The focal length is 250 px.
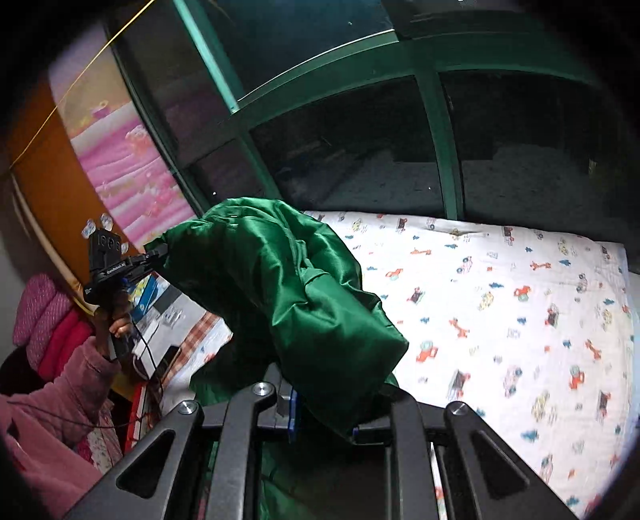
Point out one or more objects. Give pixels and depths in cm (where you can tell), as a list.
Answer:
- bed (500, 304): 34.5 cm
- green garment (288, 288)

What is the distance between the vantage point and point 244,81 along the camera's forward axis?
578mm

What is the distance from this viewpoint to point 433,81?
34.4cm

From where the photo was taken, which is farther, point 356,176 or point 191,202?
point 191,202

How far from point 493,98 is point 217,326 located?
2.769ft

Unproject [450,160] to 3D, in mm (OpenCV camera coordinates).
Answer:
(292, -256, 460)

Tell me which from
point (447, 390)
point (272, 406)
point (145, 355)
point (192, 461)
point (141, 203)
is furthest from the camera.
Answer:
point (141, 203)

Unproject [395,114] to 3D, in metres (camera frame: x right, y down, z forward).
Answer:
(0.168, -0.360, 0.455)

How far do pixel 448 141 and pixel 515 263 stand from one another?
0.968 ft

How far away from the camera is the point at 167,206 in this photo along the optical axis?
104.9 cm

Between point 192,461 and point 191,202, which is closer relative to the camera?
point 192,461

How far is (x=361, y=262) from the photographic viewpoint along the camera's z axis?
0.57 m

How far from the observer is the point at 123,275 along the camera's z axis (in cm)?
32.4

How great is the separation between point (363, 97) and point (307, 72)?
15.9 cm

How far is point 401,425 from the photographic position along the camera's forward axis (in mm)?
61

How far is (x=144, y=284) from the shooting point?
781mm

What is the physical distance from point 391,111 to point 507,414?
0.61 meters

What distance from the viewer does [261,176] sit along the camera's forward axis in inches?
32.21
